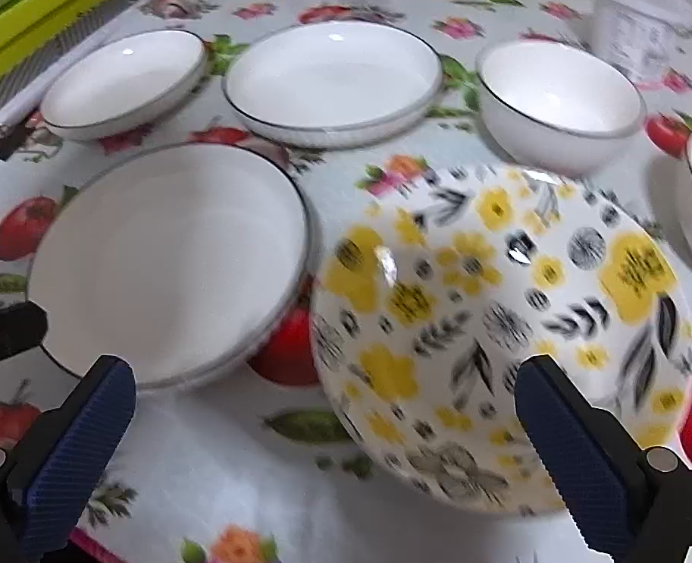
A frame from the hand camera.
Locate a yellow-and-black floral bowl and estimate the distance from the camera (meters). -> <497, 317>, 0.232 meters
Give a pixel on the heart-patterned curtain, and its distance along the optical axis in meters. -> Not visible.
